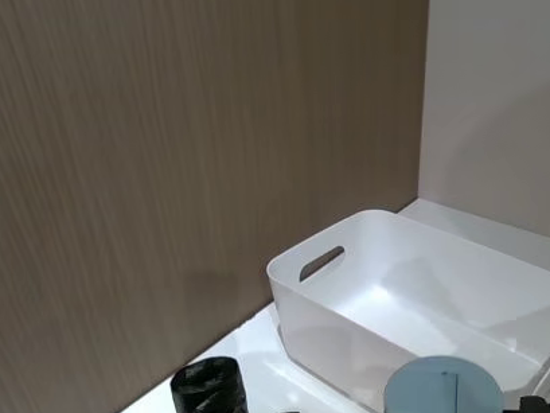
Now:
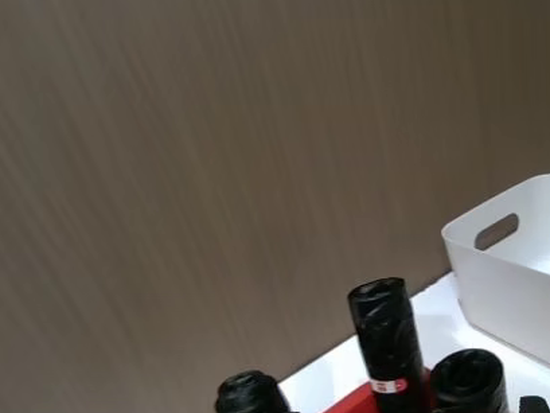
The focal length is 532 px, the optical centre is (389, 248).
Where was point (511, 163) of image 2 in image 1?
[334, 190]
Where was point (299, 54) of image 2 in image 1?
[106, 72]
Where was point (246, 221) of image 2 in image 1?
[29, 269]
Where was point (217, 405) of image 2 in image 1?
out of view
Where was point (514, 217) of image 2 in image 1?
[340, 248]
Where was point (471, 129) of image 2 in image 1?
[298, 157]
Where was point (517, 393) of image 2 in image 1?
out of view
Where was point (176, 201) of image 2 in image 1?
out of view
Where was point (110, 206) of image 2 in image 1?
out of view
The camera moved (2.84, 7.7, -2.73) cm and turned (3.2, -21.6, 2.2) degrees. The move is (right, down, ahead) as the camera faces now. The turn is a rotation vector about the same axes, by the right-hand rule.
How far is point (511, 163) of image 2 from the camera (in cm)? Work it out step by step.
In image 1: (334, 190)
Lens distortion: small
Corrected for the turn = (334, 190) rotated by (-3.2, 21.6, -2.2) degrees = (537, 217)
Disparity in y = 217 − 163 = 54 px
Pixels from centre = 217 − 248 = -31 px
Depth = (focal length × move down − pixels from centre × move ahead) / disparity = (532 × 7.7 − (-31) × (-2.73)) / 54 = (4096.4 − 84.63) / 54 = 4011.77 / 54 = 74.3 cm
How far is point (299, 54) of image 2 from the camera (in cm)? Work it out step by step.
In image 1: (106, 72)
Lens distortion: small
Corrected for the turn = (106, 72) rotated by (-3.2, 21.6, -2.2) degrees = (327, 128)
Disparity in y = 128 − 54 = 74 px
Pixels from centre = 128 − 248 = -120 px
Depth = (focal length × move down − pixels from centre × move ahead) / disparity = (532 × 7.7 − (-120) × (-2.73)) / 74 = (4096.4 − 327.6) / 74 = 3768.8 / 74 = 50.9 cm
